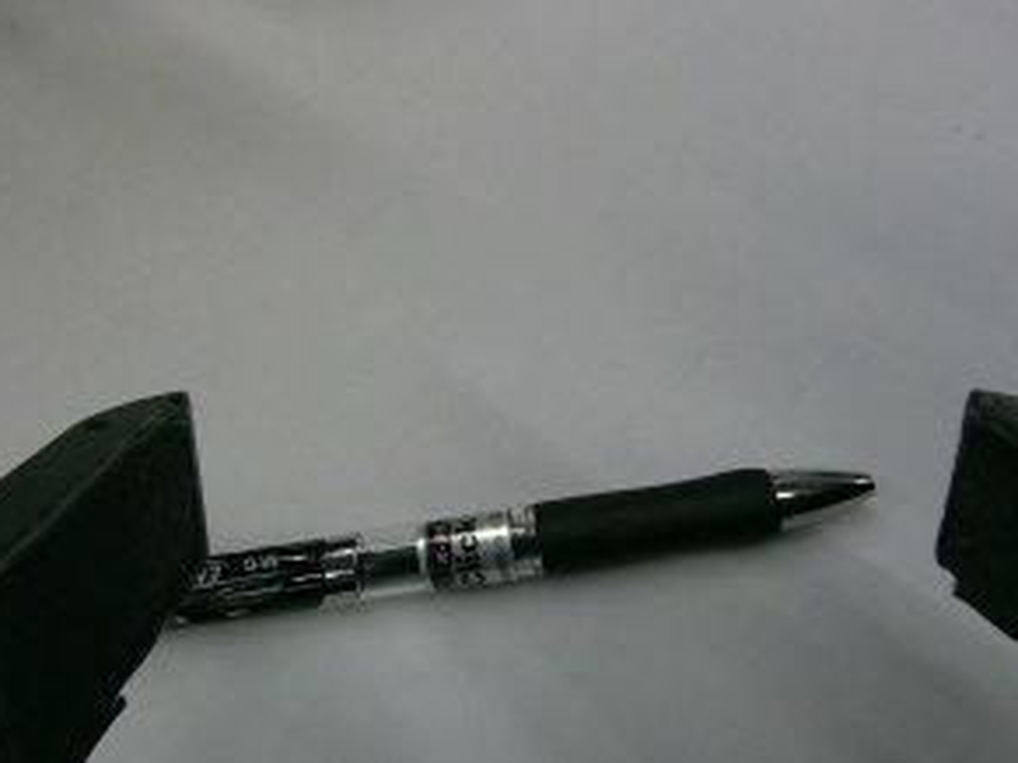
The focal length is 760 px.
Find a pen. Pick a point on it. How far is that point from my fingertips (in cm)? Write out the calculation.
Where the fingertips would meet: pixel (558, 422), depth ~ 11.2 cm
Pen: pixel (596, 530), depth ~ 12.3 cm
Forward = object depth - fingertip depth = 12.3 - 11.2 = 1.1 cm
Right of the fingertips ~ 0.7 cm
Down from the fingertips ~ 1.8 cm
Distance = sqrt(forward**2 + right**2 + down**2) = sqrt(1.1**2 + 0.7**2 + 1.8**2) = 2.2 cm
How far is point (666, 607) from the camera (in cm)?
12.4
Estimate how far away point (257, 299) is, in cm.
17.1
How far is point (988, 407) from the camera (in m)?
0.08
